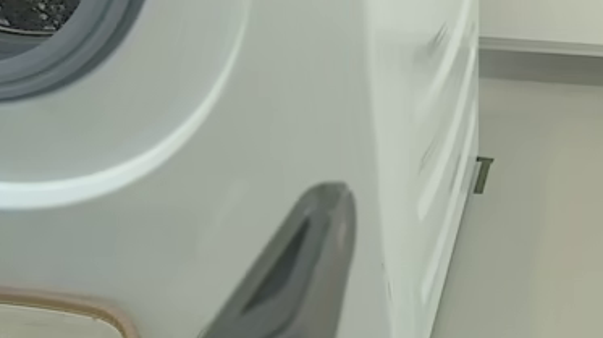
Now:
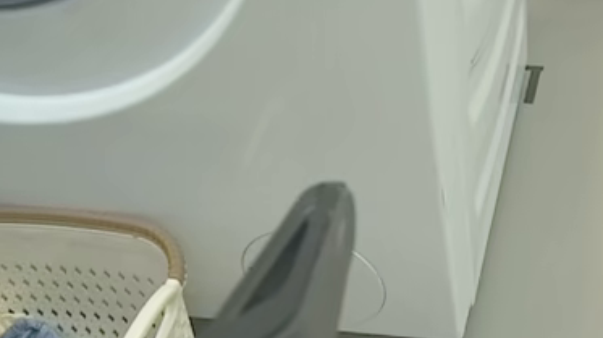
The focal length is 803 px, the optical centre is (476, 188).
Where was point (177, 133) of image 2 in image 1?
[143, 222]
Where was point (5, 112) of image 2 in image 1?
out of view
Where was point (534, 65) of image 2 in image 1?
[484, 157]
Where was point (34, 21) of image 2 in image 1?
[14, 114]
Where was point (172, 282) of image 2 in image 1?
out of view
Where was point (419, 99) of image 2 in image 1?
[372, 200]
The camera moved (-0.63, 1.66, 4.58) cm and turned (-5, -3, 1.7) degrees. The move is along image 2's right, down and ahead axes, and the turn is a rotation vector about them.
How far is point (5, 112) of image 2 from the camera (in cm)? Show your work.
Match in image 1: out of view, so can't triangulate
Depth by eye ≈ 55.3 cm
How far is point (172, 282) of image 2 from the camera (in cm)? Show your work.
Match in image 1: out of view, so can't triangulate
Depth by eye ≈ 53.1 cm
